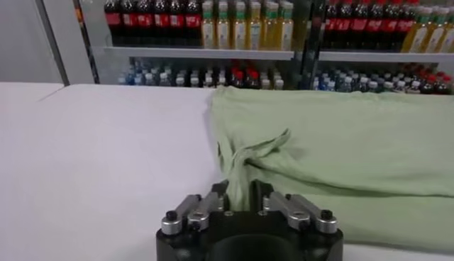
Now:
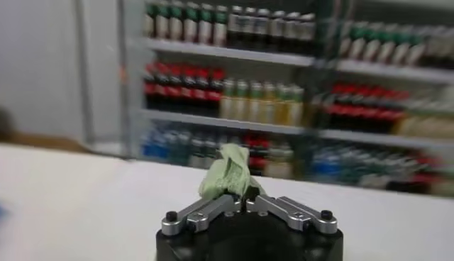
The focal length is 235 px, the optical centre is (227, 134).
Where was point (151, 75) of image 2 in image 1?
[112, 1]
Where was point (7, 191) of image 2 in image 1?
out of view
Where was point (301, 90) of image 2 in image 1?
[291, 5]
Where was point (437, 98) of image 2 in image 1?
out of view
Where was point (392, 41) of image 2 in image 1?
out of view
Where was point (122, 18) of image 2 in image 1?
out of view
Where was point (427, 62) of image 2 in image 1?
out of view
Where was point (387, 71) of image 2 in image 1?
out of view
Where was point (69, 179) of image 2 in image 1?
out of view
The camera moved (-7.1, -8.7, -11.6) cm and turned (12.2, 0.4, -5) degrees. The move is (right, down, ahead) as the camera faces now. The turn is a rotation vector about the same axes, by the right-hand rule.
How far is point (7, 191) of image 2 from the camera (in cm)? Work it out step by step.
Match in image 1: out of view, so can't triangulate
Estimated depth ≈ 41.8 cm
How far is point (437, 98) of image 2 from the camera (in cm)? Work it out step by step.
Match in image 1: out of view, so can't triangulate
Estimated depth ≈ 155.2 cm
